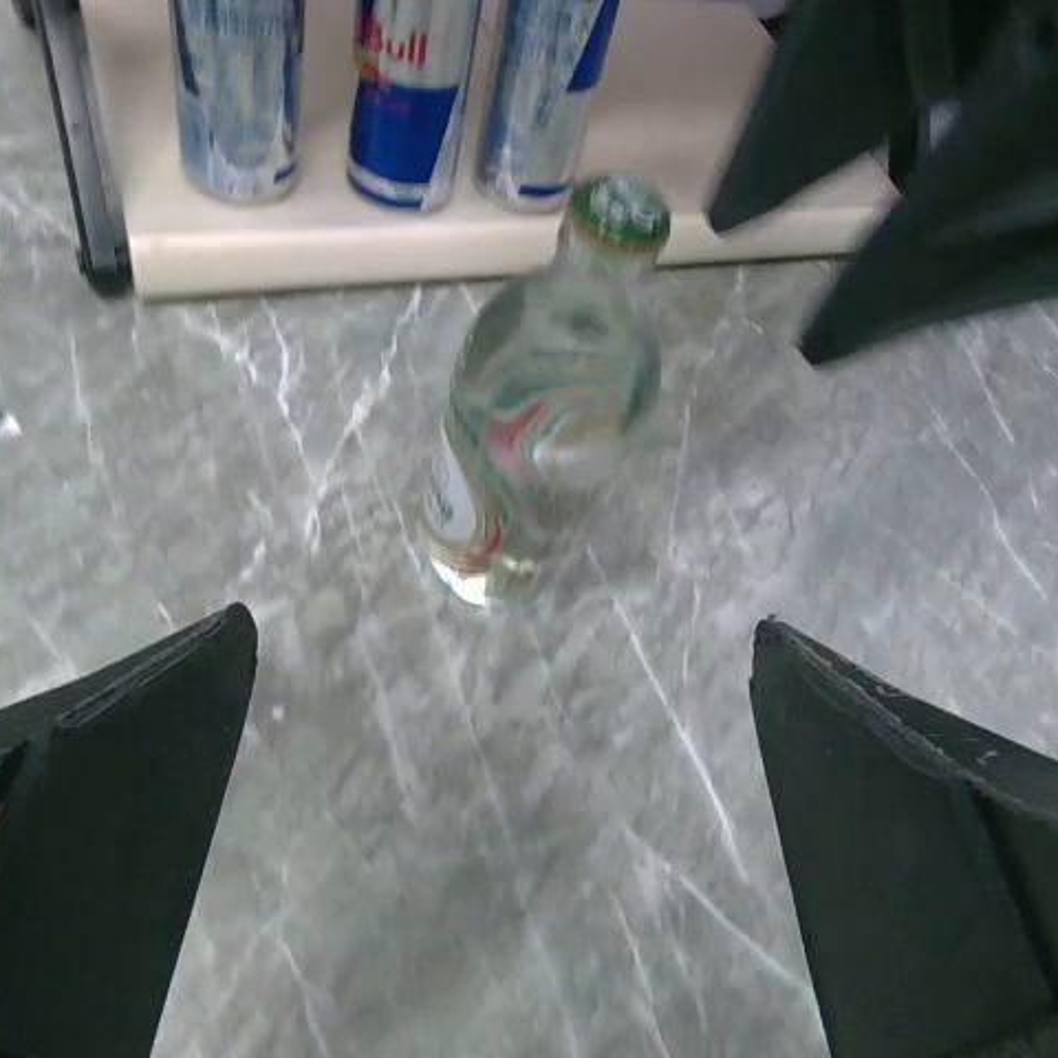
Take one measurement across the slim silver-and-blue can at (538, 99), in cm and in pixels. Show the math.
Physical size: about 4.7 cm
Endpoints: (489, 91), (589, 109)
Size in pixels = sqrt((589 - 489)^2 + (109 - 91)^2) = 102 px
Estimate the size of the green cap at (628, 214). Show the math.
Physical size: about 2.5 cm
Endpoints: (574, 196), (668, 228)
Size in pixels = sqrt((668 - 574)^2 + (228 - 196)^2) = 99 px
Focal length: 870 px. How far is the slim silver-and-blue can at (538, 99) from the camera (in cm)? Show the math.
Distance from the camera = focal length * physical size / size in pixels = 870 * 4.7 / 102 = 40.1 cm
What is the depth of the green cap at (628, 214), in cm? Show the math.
Distance from the camera = focal length * physical size / size in pixels = 870 * 2.5 / 99 = 22.0 cm
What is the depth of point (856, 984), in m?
0.10
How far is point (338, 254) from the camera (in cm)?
40.1
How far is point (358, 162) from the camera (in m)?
0.40
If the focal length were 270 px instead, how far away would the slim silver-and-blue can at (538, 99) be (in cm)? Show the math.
Distance from the camera = focal length * physical size / size in pixels = 270 * 4.7 / 102 = 12.4 cm
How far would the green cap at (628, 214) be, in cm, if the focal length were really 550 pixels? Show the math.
Distance from the camera = focal length * physical size / size in pixels = 550 * 2.5 / 99 = 13.9 cm
